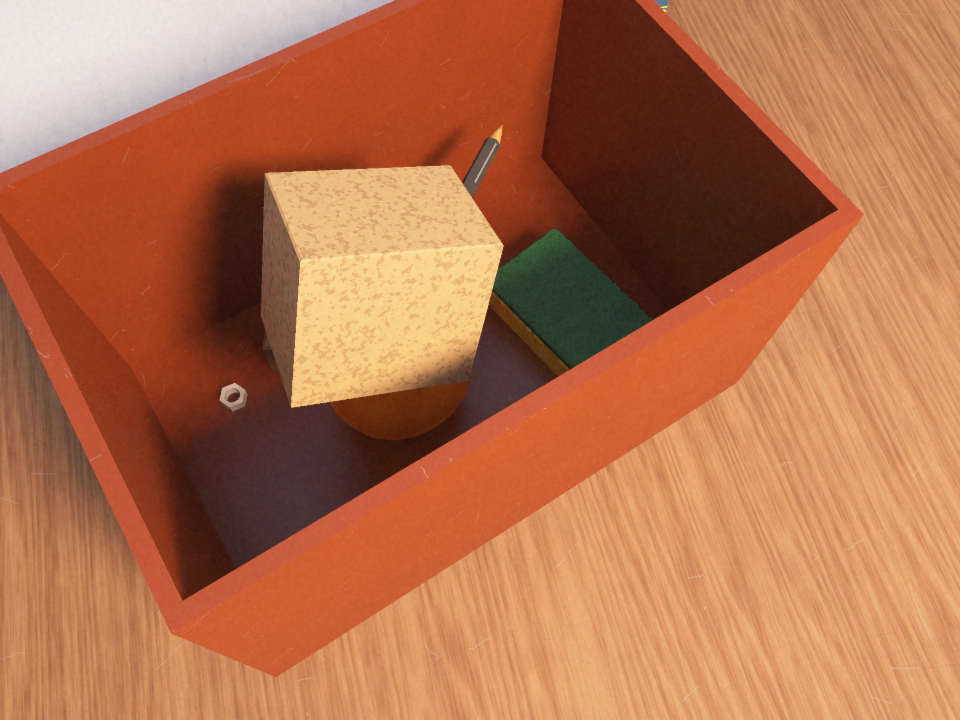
The depth at the sponge at 562,303 is 0.481 meters.
The segment joining the nut at 229,391 and the box at 373,280 has a length of 0.193 meters.
The depth of the nut at 229,391 is 0.479 meters.
The depth of pixel 291,522 minus the depth of the box at 373,280 comes out to 0.130 meters.
Relative to the camera, pixel 352,581 sits at a depth of 0.350 meters.
The distance from the camera to pixel 439,393 is 0.421 meters.
The camera sees pixel 924,523 at a depth of 0.463 meters.
